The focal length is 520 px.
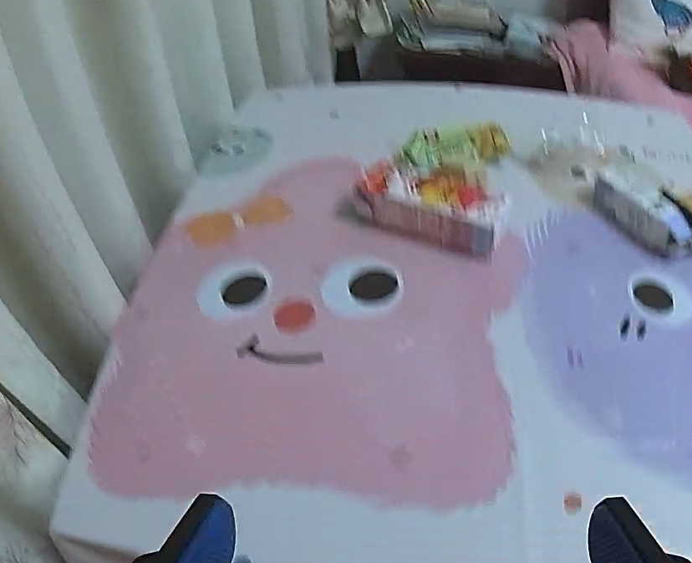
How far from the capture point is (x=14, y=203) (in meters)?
0.345

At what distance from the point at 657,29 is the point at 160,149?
128.0 cm

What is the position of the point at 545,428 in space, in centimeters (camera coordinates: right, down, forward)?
(13.7, 9.9, 32.7)

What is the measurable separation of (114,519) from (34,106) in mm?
338

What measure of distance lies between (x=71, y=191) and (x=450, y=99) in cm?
49.6

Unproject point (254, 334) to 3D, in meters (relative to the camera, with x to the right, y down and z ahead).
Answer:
(-0.075, 0.041, 0.416)

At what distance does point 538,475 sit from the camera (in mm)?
303

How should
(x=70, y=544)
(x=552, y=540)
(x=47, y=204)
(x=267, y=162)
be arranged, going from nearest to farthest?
(x=552, y=540)
(x=70, y=544)
(x=47, y=204)
(x=267, y=162)

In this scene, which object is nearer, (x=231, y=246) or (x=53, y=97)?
(x=53, y=97)

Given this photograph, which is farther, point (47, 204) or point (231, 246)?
point (231, 246)

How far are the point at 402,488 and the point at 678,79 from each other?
124.4cm

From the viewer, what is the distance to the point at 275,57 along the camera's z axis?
2.971 ft

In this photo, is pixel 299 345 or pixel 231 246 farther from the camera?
pixel 231 246

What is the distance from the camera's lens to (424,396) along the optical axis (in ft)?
1.173

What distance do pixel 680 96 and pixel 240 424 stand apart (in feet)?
4.025

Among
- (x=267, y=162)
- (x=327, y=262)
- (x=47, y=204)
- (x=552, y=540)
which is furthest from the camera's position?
(x=267, y=162)

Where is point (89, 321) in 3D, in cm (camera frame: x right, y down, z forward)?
(-23.5, 2.8, 43.0)

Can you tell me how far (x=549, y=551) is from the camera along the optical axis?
26.7cm

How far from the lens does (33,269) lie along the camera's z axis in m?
0.383

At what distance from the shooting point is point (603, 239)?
457 millimetres

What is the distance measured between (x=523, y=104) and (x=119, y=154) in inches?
20.44

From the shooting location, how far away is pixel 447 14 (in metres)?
1.291

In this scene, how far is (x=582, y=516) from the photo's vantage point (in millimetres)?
279
